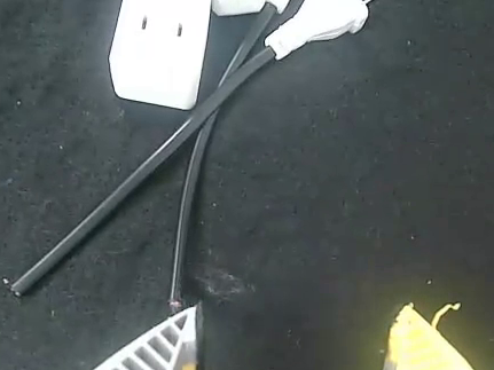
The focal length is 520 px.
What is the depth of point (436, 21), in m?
0.220
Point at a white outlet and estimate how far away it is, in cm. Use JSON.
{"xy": [163, 40], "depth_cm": 17.0}
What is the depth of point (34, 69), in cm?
18.7
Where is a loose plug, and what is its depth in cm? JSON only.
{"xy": [322, 9], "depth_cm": 20.2}
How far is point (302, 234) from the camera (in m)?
0.188
